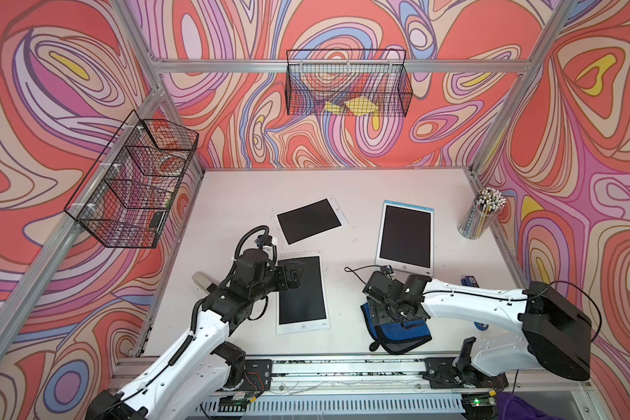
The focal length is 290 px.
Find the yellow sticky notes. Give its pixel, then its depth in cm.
(359, 106), 93.0 cm
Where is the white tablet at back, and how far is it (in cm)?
(314, 219), 107.3 cm
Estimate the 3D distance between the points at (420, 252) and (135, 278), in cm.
89.7
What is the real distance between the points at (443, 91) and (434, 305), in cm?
76.1
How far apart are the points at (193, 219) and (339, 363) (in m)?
0.72
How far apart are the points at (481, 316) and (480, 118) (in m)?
0.84
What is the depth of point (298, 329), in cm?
82.3
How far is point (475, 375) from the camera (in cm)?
64.7
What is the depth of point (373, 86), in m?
0.99
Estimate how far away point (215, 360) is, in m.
0.63
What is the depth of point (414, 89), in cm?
100.6
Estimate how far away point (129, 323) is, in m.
0.82
